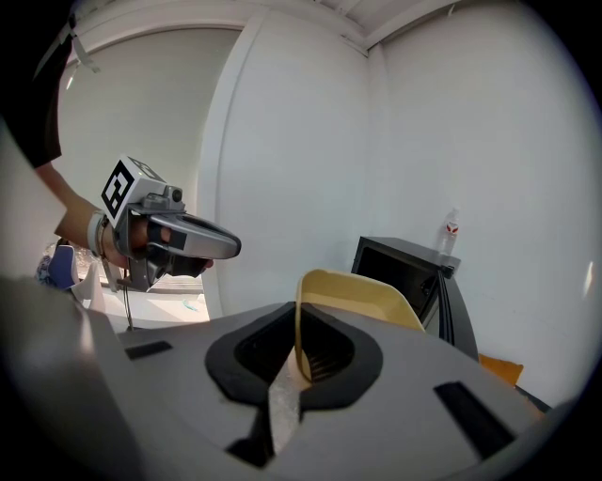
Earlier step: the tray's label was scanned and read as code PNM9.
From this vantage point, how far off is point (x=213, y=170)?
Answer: 57 centimetres
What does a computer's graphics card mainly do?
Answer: It processes and produces the images shown on the screen.
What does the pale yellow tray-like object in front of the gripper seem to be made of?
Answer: Plastic
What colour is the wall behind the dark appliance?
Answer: White
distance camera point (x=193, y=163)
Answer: 66 centimetres
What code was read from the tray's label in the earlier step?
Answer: PNM9
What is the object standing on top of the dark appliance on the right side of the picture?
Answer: A clear bottle
